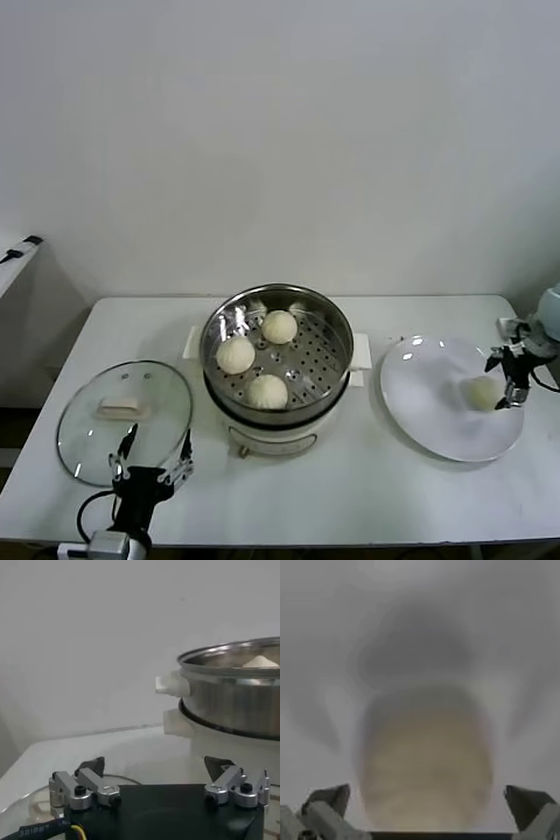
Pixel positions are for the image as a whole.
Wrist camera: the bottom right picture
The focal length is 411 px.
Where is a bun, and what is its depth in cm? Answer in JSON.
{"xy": [424, 765], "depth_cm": 26.3}
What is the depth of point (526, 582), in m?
0.27
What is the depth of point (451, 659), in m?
0.27
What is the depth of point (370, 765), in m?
0.26
